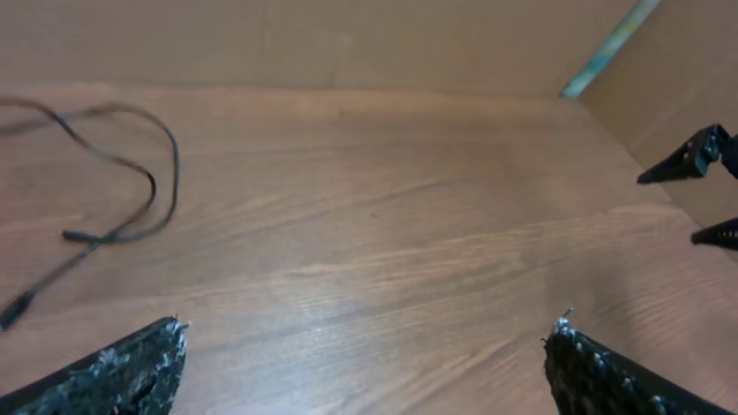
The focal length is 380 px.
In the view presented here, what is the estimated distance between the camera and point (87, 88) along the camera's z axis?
0.558 m

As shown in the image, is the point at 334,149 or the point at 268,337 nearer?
the point at 268,337

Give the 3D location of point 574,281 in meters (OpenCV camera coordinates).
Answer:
(0.338, 0.122, 0.616)

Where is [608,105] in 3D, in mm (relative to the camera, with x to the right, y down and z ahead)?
(634, -274, 989)

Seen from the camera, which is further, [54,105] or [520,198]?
[520,198]

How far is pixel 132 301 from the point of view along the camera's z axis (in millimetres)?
399

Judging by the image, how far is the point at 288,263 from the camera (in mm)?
482

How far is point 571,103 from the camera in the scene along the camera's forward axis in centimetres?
103.6

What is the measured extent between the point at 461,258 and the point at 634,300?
0.327 meters

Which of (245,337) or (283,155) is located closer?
(245,337)

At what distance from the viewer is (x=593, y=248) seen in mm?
682

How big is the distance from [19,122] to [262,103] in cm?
32.8

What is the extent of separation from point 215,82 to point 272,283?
0.392 m

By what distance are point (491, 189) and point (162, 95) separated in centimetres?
58.7

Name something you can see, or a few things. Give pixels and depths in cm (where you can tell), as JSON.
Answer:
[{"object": "looped cable", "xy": [173, 161]}, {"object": "cardboard wall", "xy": [345, 42], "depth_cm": 67.6}]

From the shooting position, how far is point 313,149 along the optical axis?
624mm

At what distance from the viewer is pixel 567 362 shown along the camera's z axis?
85mm

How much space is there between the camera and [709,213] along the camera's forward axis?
0.822 meters
